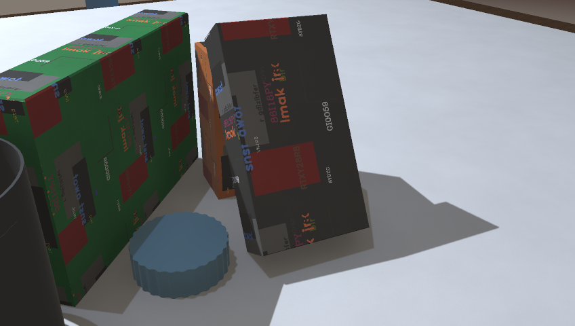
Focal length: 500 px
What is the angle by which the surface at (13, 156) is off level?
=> 90 degrees
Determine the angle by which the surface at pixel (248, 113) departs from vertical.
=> 31 degrees
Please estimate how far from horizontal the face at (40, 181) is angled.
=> 90 degrees
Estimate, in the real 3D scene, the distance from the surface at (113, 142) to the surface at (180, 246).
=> 63 mm
